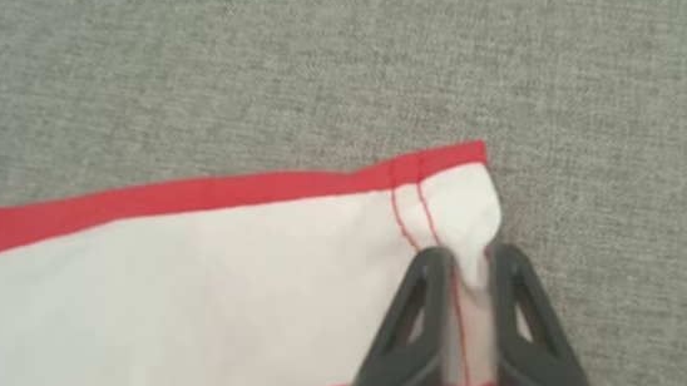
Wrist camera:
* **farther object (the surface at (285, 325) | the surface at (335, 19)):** the surface at (335, 19)
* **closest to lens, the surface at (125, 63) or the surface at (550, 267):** the surface at (550, 267)
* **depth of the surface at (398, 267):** 11.1 cm
